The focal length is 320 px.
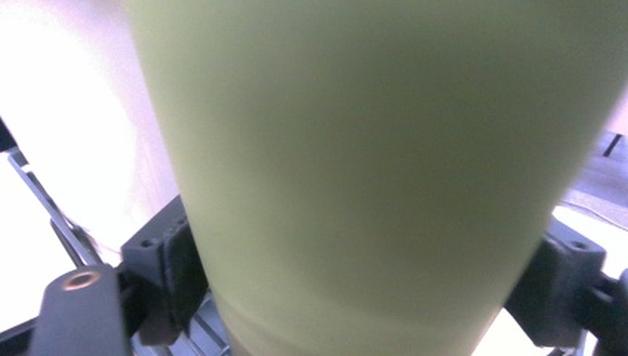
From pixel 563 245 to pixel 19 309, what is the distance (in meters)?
0.283

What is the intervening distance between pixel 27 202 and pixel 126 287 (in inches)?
12.03

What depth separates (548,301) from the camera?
6.8 cm

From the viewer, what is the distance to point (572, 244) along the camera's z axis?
65 millimetres

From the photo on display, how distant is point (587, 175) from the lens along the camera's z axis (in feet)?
5.039

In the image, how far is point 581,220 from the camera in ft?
0.943

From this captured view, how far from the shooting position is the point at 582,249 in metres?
0.064

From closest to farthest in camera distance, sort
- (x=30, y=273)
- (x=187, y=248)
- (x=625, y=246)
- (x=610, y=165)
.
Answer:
(x=187, y=248), (x=30, y=273), (x=625, y=246), (x=610, y=165)

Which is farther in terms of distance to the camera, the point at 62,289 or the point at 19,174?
the point at 19,174

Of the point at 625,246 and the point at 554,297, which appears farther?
the point at 625,246

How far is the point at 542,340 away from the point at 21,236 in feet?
1.096

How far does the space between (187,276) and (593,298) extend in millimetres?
85

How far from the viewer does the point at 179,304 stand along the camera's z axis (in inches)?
2.73

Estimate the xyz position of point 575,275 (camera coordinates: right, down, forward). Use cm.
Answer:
(5.2, 1.9, 6.4)

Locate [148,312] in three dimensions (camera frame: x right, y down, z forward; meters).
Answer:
(-0.034, 0.028, 0.067)

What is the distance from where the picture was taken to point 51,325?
0.050 meters

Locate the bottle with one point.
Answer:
(371, 184)

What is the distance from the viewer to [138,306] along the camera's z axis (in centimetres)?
6.4
